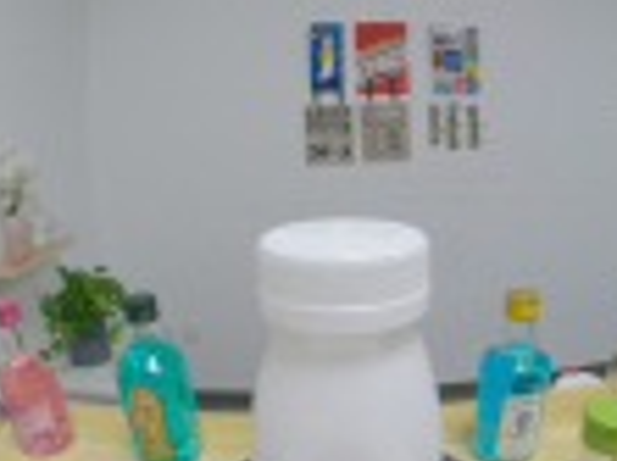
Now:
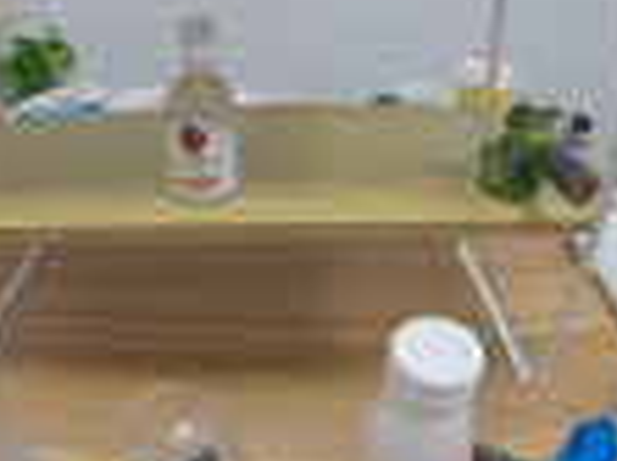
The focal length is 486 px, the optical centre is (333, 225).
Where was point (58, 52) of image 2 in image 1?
[109, 296]
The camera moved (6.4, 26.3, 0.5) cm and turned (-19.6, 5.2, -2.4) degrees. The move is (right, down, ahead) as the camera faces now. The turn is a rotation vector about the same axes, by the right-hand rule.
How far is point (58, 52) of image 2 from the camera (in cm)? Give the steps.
Match in image 1: (109, 296)
Lens distortion: too large to triangulate
Depth by eye ≈ 123.1 cm
